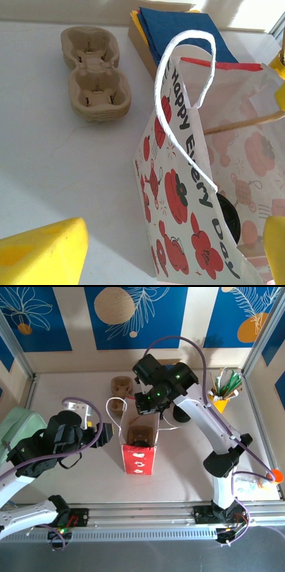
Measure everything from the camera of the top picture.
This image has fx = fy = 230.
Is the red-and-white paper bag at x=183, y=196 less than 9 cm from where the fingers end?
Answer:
No
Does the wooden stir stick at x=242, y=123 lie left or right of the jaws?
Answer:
right
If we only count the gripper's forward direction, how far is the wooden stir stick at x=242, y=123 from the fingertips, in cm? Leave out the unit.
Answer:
22.0
